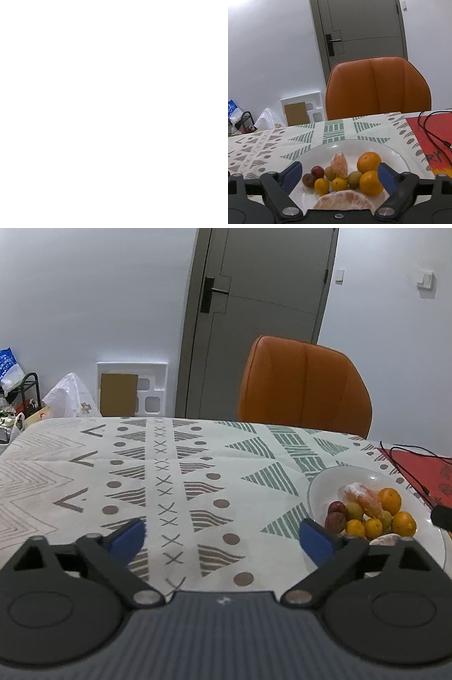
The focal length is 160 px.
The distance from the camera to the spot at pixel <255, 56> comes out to 156.6 centimetres.
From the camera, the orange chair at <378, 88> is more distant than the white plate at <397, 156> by 48.3 centimetres.
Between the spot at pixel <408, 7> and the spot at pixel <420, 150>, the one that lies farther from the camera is the spot at pixel <408, 7>.
